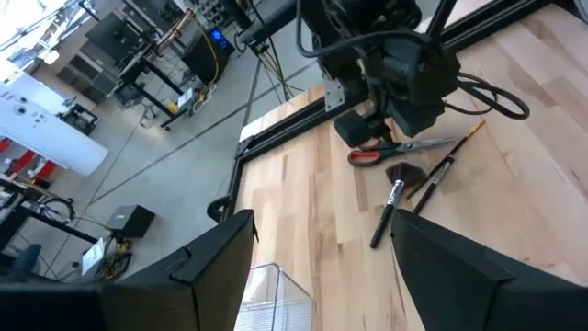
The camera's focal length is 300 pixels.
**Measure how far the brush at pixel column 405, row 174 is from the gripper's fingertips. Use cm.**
40.5

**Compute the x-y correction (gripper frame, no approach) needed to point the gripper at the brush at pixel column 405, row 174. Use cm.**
right by 16.4; down by 11.7

